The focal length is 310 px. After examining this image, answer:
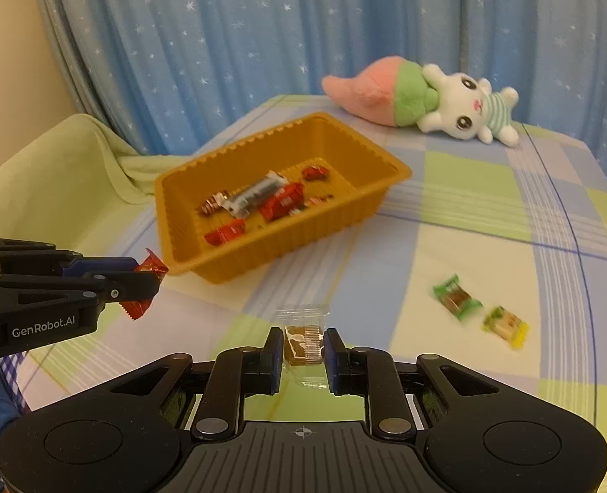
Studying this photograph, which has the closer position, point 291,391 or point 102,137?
point 291,391

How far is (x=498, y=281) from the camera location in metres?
0.28

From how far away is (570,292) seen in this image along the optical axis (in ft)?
0.80

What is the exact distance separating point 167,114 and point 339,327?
1.10 m

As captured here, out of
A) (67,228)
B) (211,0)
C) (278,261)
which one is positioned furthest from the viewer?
(67,228)

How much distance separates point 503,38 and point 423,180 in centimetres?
49.9

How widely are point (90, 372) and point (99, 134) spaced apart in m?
1.14

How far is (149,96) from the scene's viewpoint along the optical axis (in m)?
0.98

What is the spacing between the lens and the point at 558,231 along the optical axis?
0.992 feet

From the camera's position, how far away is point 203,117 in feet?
3.16

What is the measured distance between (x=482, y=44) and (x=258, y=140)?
54.9 cm

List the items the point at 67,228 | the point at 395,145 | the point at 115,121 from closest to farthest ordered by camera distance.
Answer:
1. the point at 395,145
2. the point at 67,228
3. the point at 115,121

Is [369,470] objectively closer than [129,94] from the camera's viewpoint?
Yes

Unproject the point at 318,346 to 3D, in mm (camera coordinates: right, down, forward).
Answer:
(7, 44, 134)

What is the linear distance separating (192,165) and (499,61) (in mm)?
705

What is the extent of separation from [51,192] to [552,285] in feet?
4.62

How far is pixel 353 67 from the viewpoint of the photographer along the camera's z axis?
2.287 ft

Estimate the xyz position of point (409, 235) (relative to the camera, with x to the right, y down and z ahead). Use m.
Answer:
(0.119, -0.013, 0.341)

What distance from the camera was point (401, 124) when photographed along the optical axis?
50.6cm

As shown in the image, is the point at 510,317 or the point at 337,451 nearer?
the point at 337,451

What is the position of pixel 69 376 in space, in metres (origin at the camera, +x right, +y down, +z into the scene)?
(-0.271, 0.146, 0.262)

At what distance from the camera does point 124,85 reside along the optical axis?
98.2cm

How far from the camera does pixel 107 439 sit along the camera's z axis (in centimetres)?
4.4
